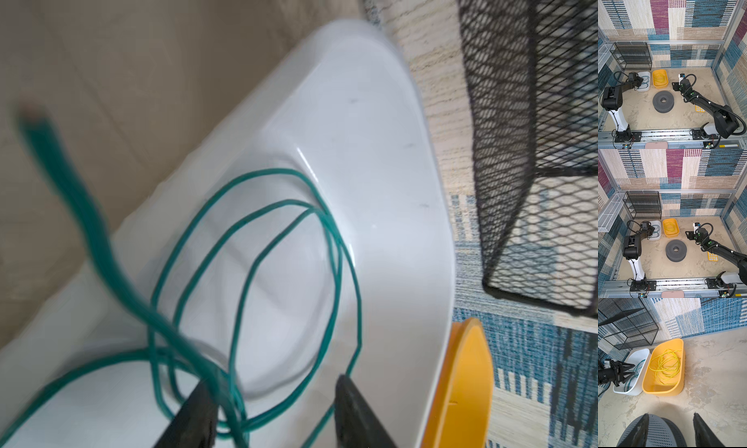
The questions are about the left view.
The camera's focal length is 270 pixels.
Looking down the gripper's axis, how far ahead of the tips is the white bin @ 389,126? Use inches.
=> roughly 2.4 inches
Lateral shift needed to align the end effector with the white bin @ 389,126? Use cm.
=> right 4.9 centimetres
